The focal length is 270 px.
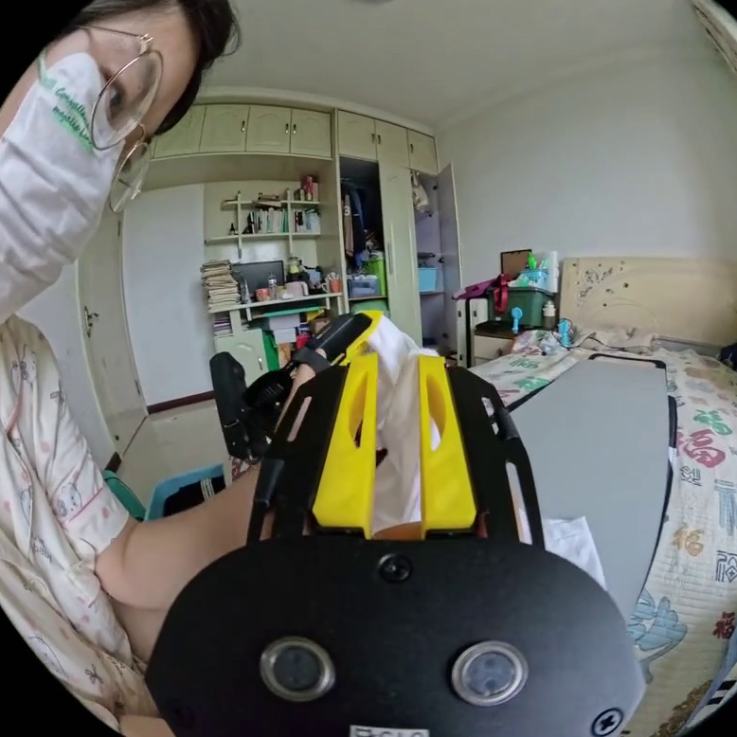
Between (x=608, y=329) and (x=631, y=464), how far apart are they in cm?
298.9

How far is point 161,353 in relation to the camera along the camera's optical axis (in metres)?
4.312

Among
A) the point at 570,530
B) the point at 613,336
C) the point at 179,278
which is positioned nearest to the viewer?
the point at 570,530

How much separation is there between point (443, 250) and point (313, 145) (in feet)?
10.827

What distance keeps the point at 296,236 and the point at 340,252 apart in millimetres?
1095

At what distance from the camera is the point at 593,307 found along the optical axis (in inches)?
112.31

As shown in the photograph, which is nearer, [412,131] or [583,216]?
[583,216]

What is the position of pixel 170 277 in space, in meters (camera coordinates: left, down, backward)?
(3.691, -1.630, -4.094)

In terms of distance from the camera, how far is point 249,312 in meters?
3.987

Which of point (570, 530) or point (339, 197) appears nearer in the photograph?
point (570, 530)

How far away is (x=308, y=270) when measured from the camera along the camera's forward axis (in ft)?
15.666

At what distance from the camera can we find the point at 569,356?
2230 mm

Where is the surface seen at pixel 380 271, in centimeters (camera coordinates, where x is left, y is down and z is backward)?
(-19.9, -179.3, -481.3)

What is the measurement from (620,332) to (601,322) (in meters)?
0.491

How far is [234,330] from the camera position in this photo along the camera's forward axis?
3988mm

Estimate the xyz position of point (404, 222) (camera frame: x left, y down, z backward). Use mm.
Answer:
(-635, -2802, -4704)

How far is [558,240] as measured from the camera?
10.574 feet

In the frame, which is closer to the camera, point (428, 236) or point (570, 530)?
point (570, 530)

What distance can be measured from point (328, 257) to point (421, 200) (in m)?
2.318

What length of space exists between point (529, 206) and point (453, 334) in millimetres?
2885

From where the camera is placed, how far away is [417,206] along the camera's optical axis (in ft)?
16.092

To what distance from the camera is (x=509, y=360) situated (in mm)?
2408

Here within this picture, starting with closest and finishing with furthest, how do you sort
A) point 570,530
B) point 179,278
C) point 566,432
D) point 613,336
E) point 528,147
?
1. point 570,530
2. point 566,432
3. point 613,336
4. point 528,147
5. point 179,278
